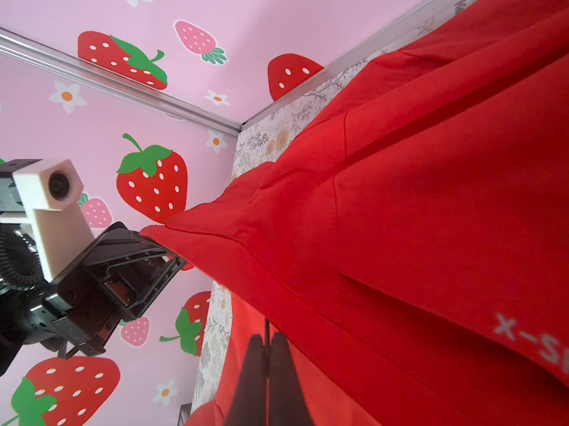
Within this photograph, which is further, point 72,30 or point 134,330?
point 134,330

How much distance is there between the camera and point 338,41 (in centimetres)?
36.4

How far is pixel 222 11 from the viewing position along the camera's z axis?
34.1 cm

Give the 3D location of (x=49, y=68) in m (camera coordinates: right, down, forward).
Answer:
(-0.486, -0.279, 0.476)

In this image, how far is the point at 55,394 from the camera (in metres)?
0.51

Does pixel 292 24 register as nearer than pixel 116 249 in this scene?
No

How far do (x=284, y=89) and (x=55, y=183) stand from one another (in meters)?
0.44

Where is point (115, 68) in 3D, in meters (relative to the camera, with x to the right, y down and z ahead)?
(-0.367, -0.292, 0.508)

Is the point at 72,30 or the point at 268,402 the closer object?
the point at 268,402

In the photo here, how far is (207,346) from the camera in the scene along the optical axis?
23.25 inches

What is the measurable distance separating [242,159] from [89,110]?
0.36 metres

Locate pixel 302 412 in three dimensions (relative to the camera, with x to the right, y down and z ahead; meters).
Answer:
(0.004, 0.046, 0.062)

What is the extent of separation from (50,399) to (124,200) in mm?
429

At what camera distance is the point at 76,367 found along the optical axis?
0.53 meters

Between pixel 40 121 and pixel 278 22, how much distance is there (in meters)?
0.52

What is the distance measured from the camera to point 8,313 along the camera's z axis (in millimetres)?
169

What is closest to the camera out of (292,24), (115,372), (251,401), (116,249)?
(251,401)

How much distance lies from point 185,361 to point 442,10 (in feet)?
2.69

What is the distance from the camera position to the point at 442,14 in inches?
10.01

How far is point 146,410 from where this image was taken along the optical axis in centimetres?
61.8

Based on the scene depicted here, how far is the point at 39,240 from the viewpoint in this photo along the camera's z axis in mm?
150

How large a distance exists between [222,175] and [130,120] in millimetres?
259

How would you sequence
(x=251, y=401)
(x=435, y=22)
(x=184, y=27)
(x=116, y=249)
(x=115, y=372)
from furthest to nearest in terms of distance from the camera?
1. (x=115, y=372)
2. (x=184, y=27)
3. (x=435, y=22)
4. (x=116, y=249)
5. (x=251, y=401)
